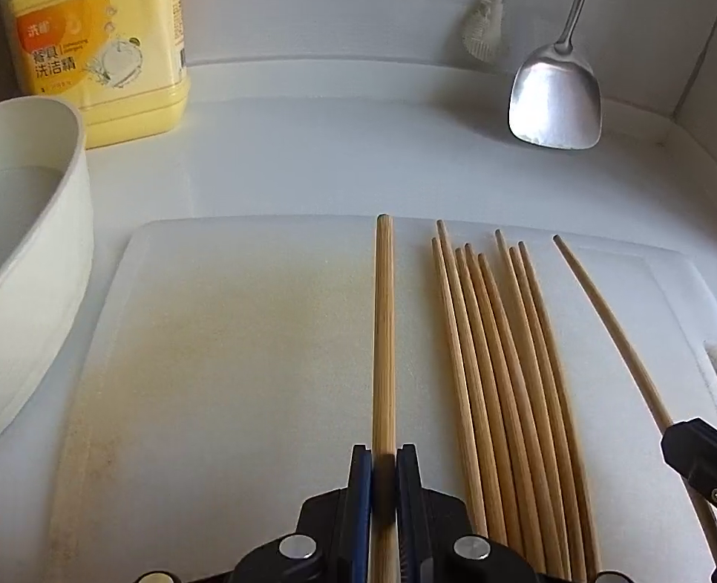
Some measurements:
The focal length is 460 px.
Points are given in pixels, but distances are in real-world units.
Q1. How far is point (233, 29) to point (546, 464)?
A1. About 41.5 centimetres apart.

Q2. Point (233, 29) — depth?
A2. Roughly 35.8 centimetres from the viewpoint.

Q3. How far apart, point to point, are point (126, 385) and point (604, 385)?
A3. Just about 23.0 centimetres.

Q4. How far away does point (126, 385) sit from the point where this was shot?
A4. Its depth is about 18.4 centimetres.

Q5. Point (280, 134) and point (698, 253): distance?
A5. Just about 36.8 centimetres.

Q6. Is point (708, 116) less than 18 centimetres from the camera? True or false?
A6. false

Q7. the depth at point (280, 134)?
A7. 35.4 centimetres or so.

